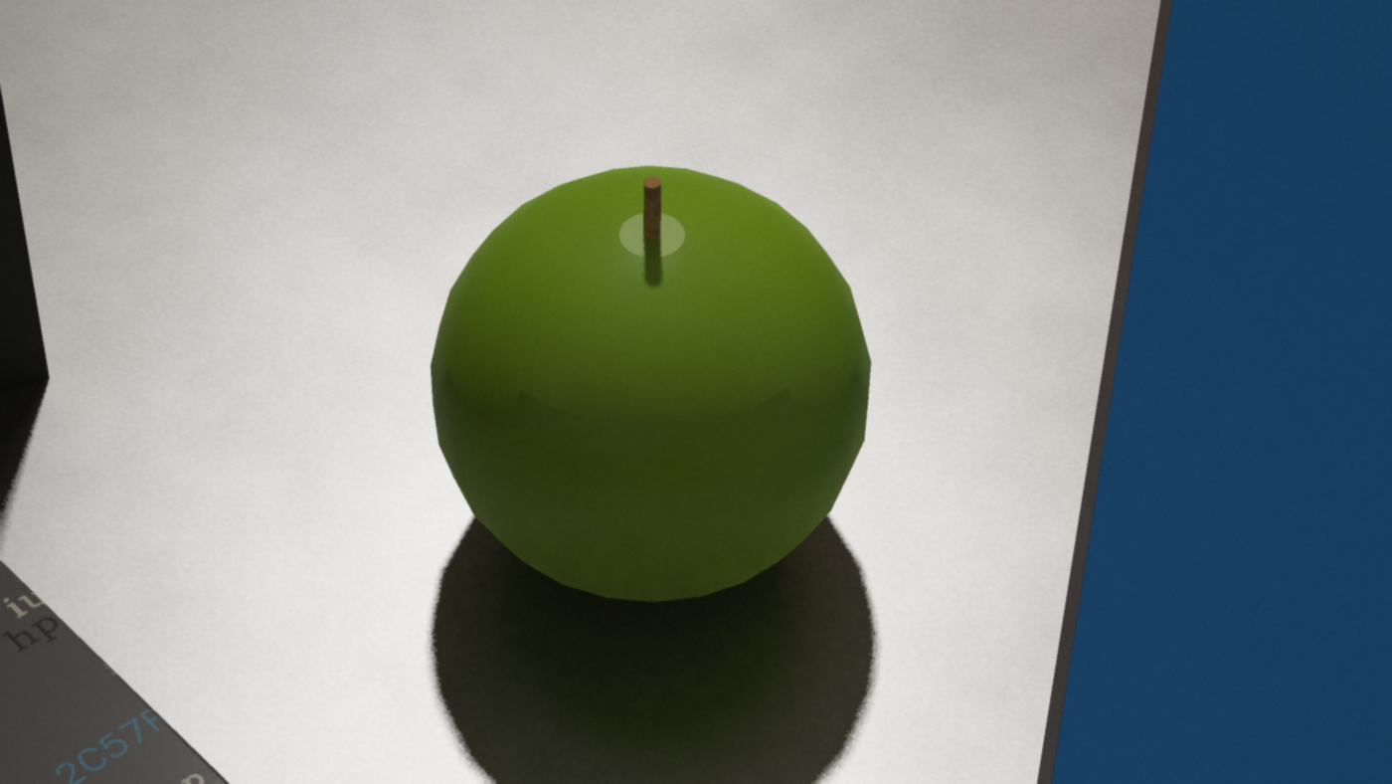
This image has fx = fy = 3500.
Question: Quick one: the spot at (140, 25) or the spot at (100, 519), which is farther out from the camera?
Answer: The spot at (140, 25)

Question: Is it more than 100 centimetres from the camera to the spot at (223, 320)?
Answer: No

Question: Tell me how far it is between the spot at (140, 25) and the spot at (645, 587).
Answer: 18 centimetres

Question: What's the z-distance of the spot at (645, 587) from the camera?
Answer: 51 centimetres

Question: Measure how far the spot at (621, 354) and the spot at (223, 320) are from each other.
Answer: 11 centimetres

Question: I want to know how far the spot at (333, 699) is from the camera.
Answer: 52 centimetres

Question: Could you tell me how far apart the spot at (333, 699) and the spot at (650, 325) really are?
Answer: 8 centimetres

